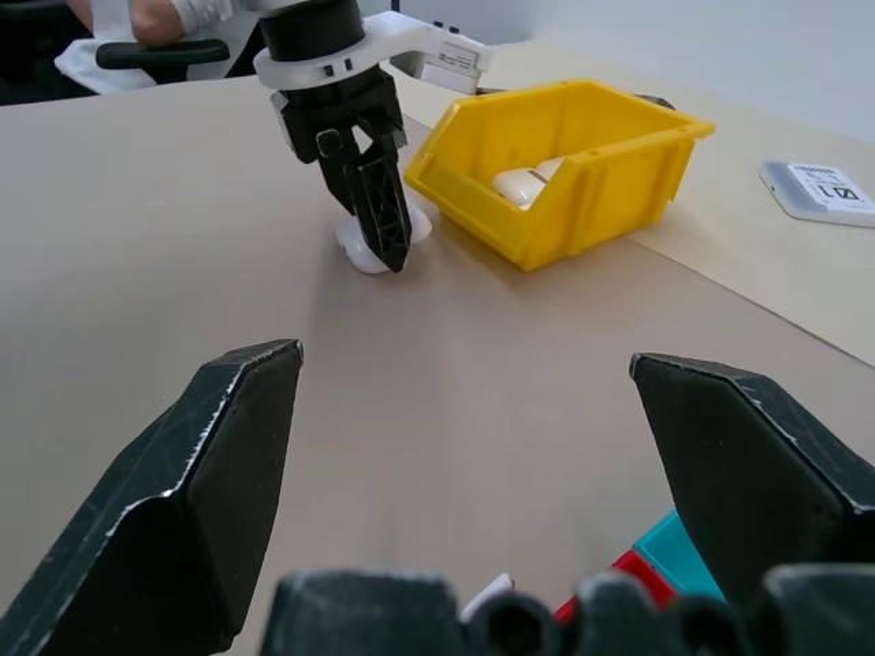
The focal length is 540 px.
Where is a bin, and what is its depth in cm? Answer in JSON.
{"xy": [624, 144], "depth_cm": 32.7}
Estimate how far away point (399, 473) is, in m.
0.223
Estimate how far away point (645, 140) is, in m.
0.337
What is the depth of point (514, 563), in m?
0.195
